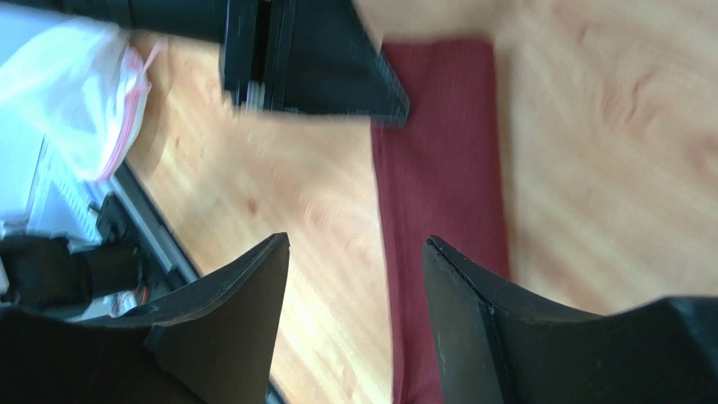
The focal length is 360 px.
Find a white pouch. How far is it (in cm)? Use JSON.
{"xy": [73, 77], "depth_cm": 36.9}
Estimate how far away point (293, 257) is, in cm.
32.5
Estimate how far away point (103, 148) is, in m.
0.40
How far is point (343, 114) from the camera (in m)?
0.19
